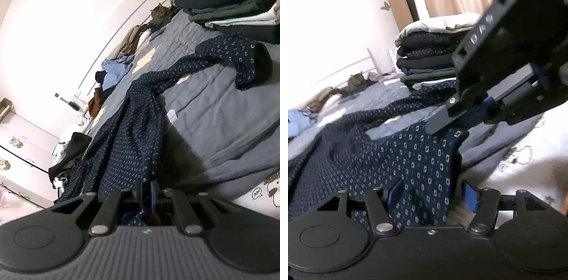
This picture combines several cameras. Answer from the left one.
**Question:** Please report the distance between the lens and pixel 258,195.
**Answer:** 5.6 inches

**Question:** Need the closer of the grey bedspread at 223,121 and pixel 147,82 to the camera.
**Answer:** the grey bedspread at 223,121

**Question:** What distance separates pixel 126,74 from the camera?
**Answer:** 44.8 inches

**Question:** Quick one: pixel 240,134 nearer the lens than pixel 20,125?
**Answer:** yes

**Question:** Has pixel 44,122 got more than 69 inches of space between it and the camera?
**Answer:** yes

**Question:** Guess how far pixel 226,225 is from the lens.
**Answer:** 2.1 inches

